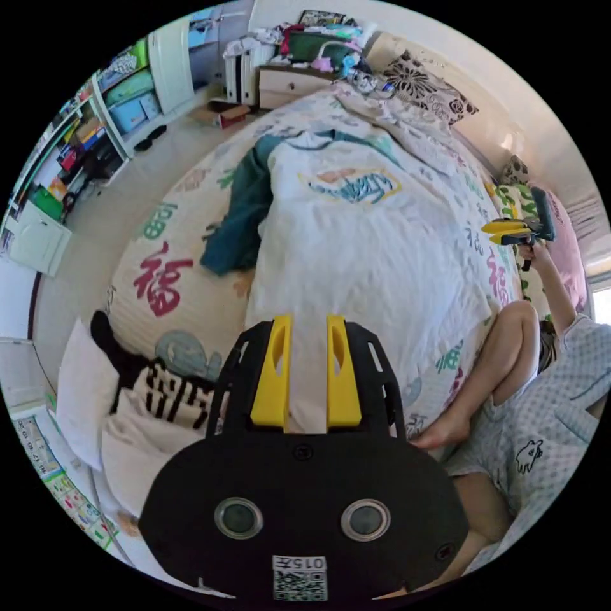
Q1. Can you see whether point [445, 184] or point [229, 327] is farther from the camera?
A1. Given point [445, 184] and point [229, 327], the farther one from the lens is point [445, 184].

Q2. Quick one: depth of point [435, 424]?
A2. The camera's distance to point [435, 424] comes out to 12.2 in.

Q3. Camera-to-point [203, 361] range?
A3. Point [203, 361] appears at a camera distance of 10.0 in.

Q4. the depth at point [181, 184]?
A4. Point [181, 184] appears at a camera distance of 11.5 in.

